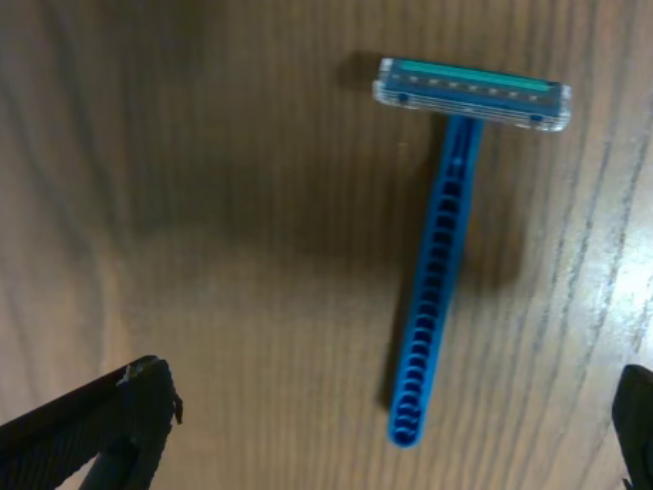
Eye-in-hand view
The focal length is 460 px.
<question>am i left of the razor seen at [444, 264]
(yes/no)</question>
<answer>Yes.</answer>
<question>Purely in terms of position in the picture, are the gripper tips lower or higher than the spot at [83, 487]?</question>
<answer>Higher.</answer>
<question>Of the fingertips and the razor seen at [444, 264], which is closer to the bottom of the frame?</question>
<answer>The fingertips.</answer>
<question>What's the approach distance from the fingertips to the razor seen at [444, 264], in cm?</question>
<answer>4.1</answer>
